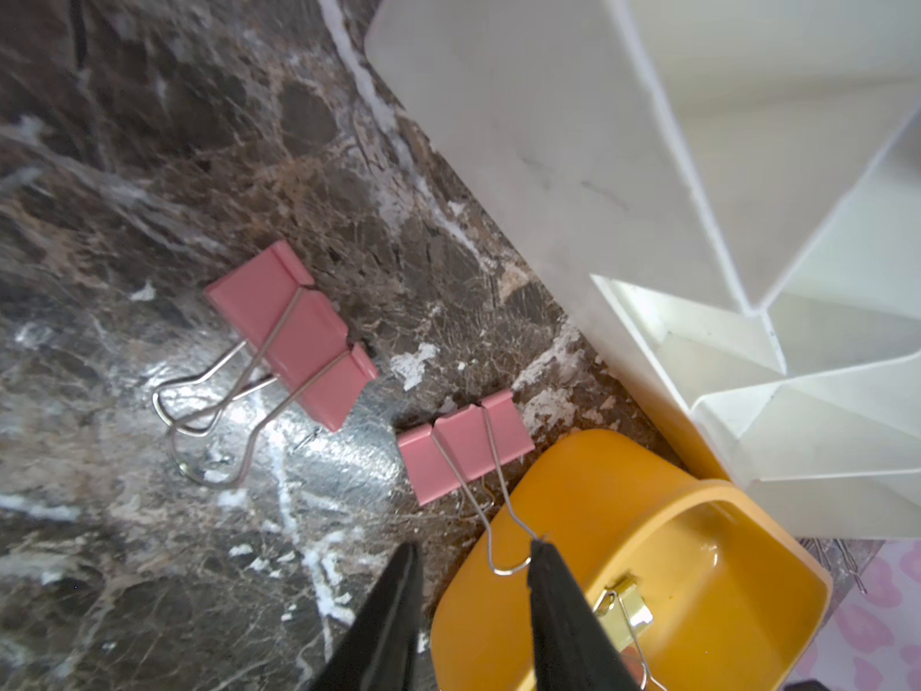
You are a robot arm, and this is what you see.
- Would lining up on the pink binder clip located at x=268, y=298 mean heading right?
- No.
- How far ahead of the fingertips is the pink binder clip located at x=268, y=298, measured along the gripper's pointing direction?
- Roughly 4.0 centimeters.
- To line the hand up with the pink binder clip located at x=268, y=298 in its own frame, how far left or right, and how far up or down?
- Left 5.8 centimeters and up 5.0 centimeters.
